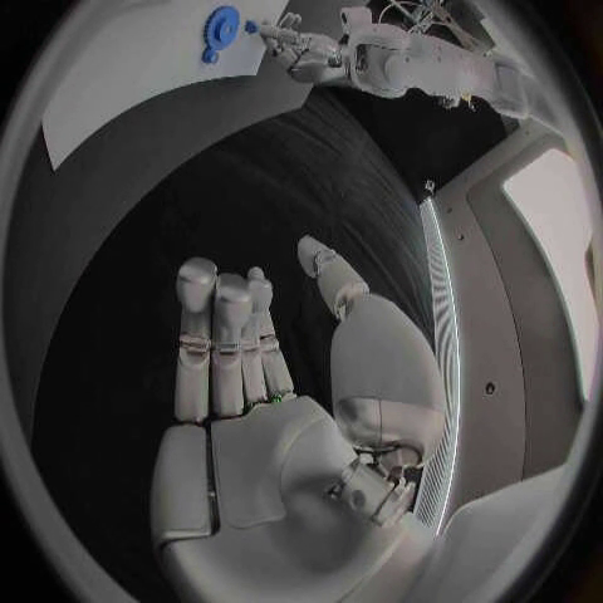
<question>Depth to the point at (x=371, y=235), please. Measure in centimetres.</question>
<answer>107 centimeters</answer>
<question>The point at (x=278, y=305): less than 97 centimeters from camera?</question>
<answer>yes</answer>
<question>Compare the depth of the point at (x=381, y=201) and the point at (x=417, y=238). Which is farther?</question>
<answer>the point at (x=417, y=238)</answer>
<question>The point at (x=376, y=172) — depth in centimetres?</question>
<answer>160 centimeters</answer>
